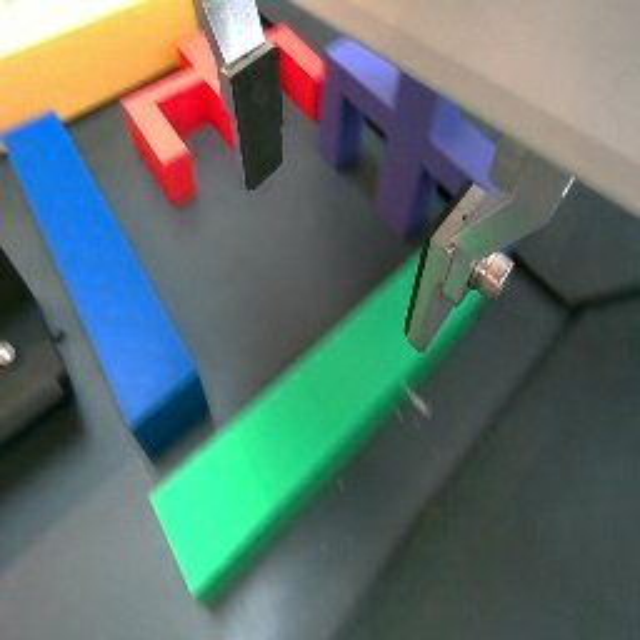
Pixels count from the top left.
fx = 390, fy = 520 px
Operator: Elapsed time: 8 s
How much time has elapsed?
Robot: 8 seconds
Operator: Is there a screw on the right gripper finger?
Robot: Yes, there is.
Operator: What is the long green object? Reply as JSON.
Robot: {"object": "rectangular bar-shaped block"}
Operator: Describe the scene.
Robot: Two metal gripper fingers with dark pads reach over a dark grey surface. Several colourful blocks lie around them: long blue and green bars, angular red and purple shapes, and a yellow block in the top left corner. Part of a black object shows at the left edge.
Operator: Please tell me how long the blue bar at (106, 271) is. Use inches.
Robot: Roughly 7.8 inches.
